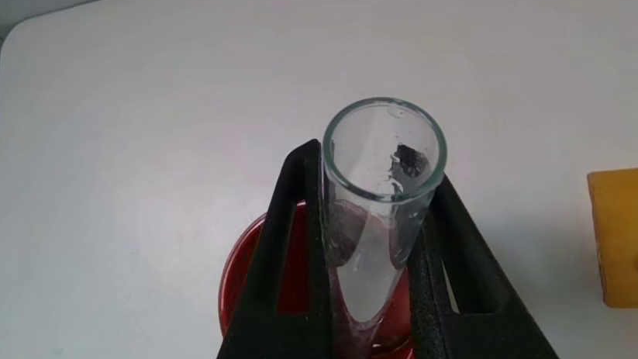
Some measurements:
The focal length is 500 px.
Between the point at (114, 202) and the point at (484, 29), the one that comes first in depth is the point at (484, 29).
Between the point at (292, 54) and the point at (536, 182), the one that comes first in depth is the point at (536, 182).
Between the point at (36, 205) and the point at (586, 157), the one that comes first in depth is the point at (586, 157).
